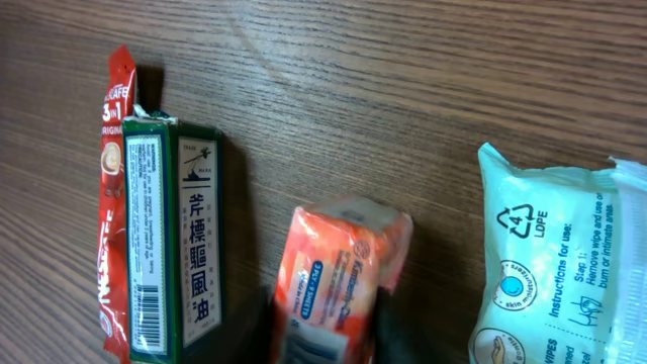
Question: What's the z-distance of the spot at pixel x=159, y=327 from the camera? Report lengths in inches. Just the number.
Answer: 4.8

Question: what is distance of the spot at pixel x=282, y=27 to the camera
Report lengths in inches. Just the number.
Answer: 5.4

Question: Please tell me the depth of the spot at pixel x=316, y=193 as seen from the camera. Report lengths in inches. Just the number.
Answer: 5.3

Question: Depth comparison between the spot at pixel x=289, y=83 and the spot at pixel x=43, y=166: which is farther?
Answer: spot at pixel x=43, y=166

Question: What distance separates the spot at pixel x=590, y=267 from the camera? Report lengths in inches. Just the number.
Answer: 3.0

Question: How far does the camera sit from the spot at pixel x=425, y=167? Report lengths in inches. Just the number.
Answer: 4.7

